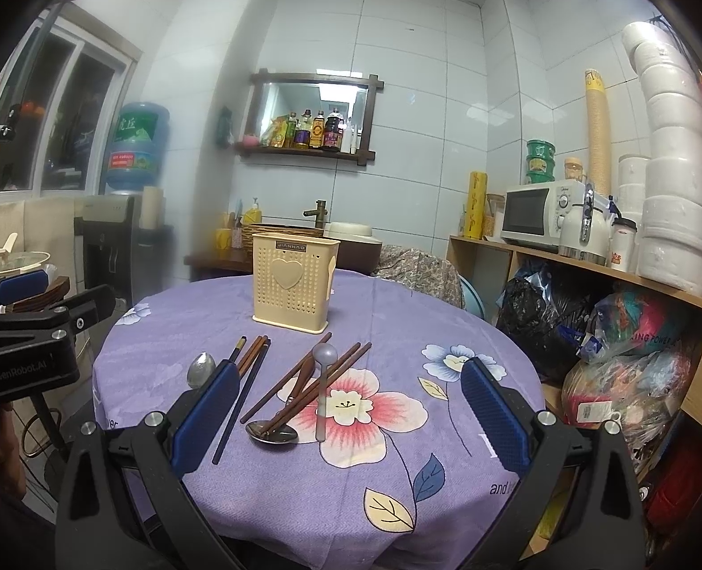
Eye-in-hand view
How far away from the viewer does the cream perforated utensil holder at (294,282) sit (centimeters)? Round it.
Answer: 44 centimeters
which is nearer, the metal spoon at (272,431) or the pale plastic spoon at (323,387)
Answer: the metal spoon
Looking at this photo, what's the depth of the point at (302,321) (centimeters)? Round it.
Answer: 46 centimeters
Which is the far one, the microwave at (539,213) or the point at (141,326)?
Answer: the microwave at (539,213)
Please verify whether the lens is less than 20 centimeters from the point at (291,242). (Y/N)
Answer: N
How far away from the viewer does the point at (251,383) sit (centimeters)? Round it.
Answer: 29 centimeters
